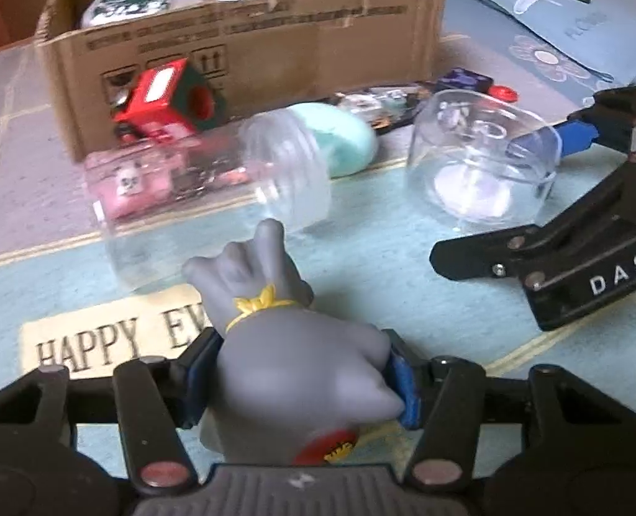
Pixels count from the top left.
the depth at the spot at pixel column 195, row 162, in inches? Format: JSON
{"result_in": 6.6}
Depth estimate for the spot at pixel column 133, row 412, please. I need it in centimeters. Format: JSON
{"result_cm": 7.6}
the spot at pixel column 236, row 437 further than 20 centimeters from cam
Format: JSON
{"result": false}
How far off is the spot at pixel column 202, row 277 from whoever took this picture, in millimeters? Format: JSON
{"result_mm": 134}
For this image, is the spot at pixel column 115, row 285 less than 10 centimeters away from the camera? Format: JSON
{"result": false}
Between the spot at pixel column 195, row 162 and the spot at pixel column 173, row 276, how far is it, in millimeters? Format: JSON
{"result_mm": 47}
